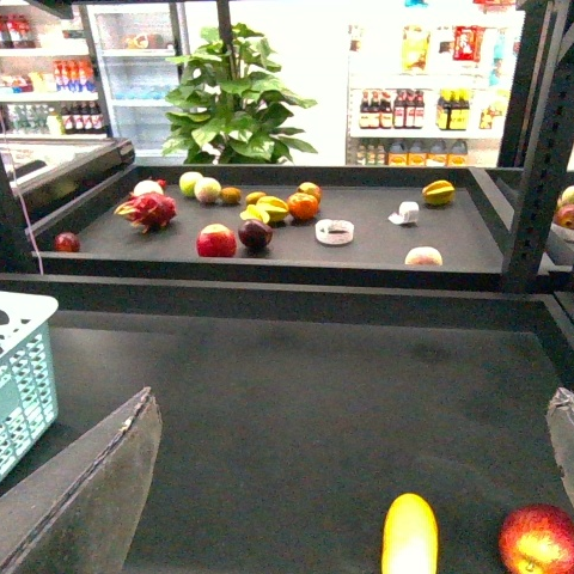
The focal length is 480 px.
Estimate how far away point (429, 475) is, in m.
0.609
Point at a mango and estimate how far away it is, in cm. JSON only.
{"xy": [410, 536], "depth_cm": 47.8}
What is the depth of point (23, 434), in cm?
60.4
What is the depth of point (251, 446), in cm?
65.3
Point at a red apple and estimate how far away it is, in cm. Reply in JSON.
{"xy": [539, 542], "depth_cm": 46.7}
